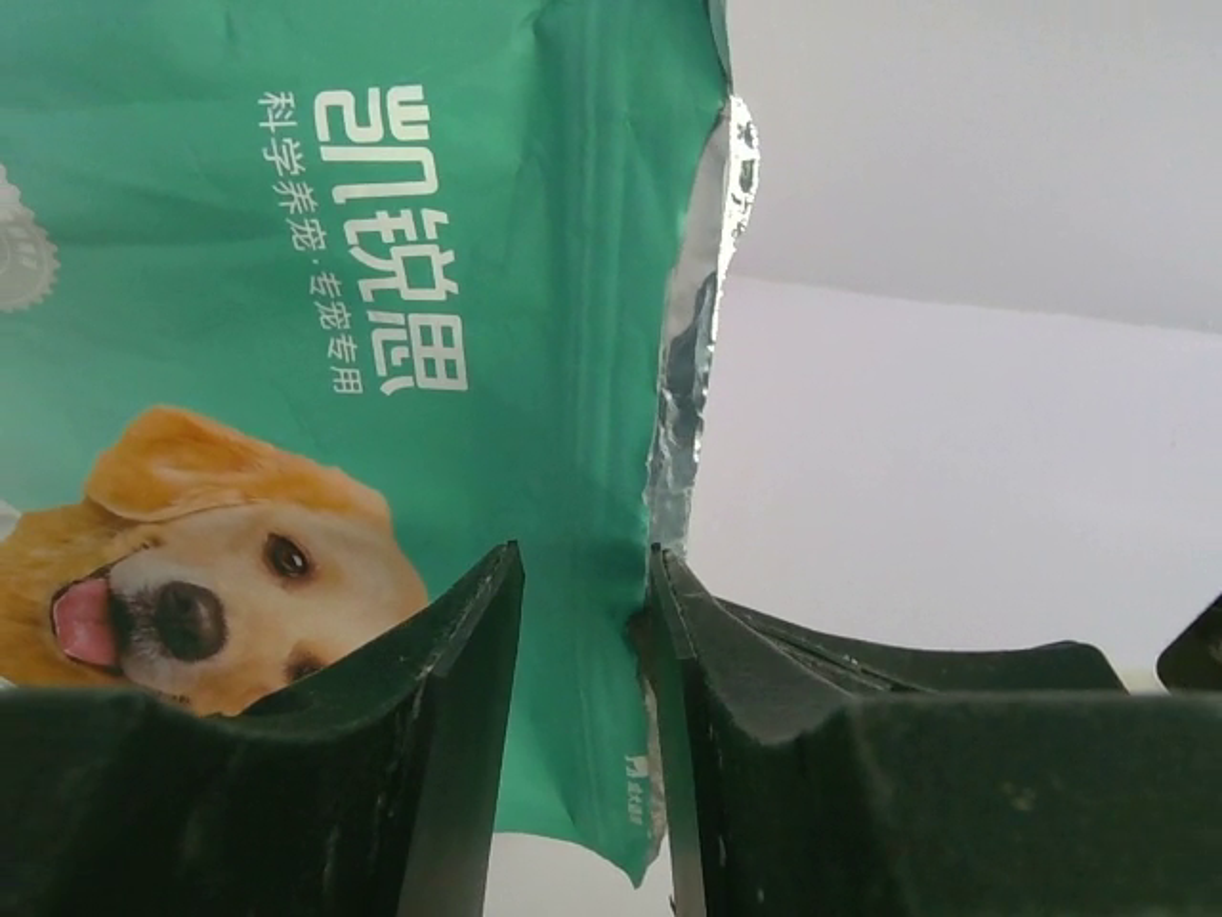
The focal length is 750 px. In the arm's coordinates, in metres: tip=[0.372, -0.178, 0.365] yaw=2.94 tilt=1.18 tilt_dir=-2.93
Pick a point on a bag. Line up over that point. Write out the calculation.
Bag: pixel (382, 289)
Where the gripper would land: (303, 486)
Gap right in the image ≈ 0.008 m
Gap up in the image ≈ 0.047 m
Image right, in the arm's axes = (cos(yaw), sin(yaw)) = (cos(2.94), sin(2.94)) = (-0.980, 0.200)
Image up, in the arm's axes = (-sin(yaw), cos(yaw)) = (-0.200, -0.980)
Move = gap right × image right + gap up × image up = 0.008 × (-0.980, 0.200) + 0.047 × (-0.200, -0.980) = (-0.017, -0.044) m
Target = tip + move = (0.372, -0.178) + (-0.017, -0.044) = (0.355, -0.222) m
Length of the move = √((-0.017)² + (-0.044)²) = 0.047 m
Lined up before the move (within 0.02 m)? 0.047 ≥ 0.02, so no
